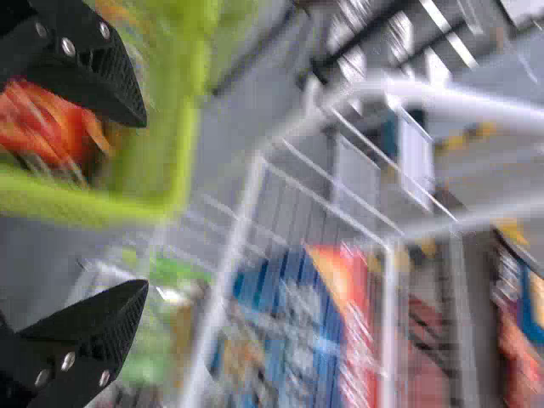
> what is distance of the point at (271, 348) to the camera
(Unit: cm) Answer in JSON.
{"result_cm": 40.3}
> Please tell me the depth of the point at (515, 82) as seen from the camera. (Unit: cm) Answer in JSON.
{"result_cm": 172.1}
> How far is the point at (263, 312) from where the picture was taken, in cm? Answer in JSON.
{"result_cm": 42.9}
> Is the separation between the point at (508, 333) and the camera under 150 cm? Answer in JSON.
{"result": true}
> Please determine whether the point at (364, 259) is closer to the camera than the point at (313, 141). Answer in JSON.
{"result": true}
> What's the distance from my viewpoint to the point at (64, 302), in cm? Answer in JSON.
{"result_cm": 98.4}
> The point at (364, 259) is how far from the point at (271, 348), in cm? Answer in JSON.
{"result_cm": 17.8}
